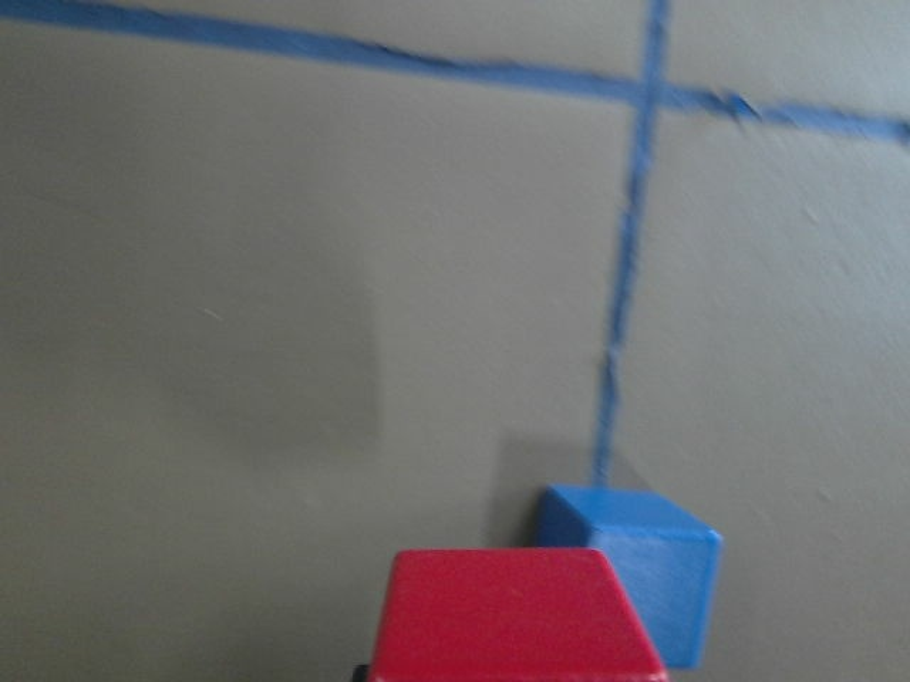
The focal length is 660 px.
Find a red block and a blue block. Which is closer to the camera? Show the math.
Red block: at (576, 640), depth ≈ 13.2 cm
Blue block: at (661, 550), depth ≈ 22.5 cm
Compare the depths: 13.2 < 22.5
Closer to the camera: red block
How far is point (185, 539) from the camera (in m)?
0.24
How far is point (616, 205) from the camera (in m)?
0.26
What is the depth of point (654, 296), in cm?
27.0
